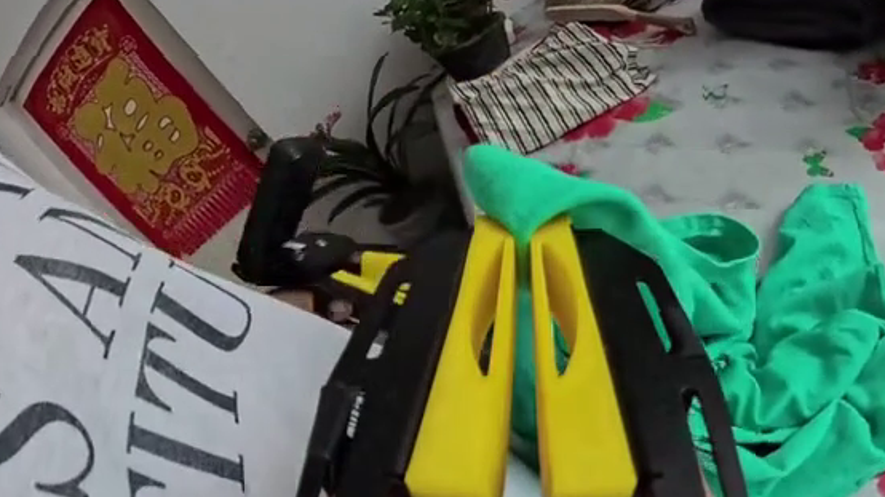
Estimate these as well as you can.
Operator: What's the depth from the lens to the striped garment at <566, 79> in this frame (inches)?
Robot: 32.7 inches
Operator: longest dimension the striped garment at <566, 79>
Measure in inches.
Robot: 13.4 inches
